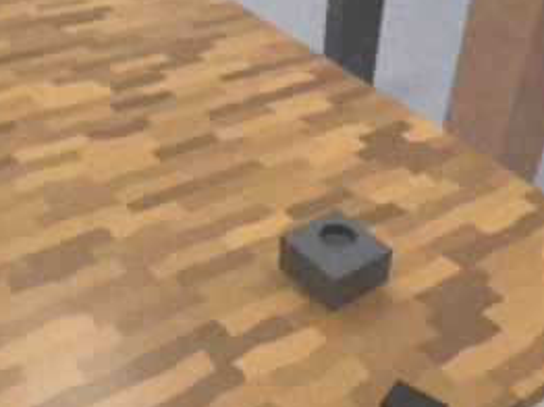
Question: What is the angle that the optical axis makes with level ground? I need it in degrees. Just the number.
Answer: 36

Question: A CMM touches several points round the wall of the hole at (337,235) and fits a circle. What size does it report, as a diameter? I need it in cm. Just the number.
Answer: 3.8

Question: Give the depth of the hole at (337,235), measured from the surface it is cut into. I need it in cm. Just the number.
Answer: 1.3

